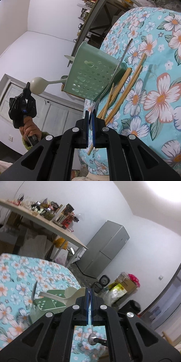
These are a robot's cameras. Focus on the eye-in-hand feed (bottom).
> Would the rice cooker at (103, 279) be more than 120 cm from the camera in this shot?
yes
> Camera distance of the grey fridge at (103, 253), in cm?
211.2 cm
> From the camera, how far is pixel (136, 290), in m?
1.878 m
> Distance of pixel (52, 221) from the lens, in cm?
94.1 cm
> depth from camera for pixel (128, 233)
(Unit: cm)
236.5 cm
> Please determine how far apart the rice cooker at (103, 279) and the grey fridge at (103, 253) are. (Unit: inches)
26.2 in
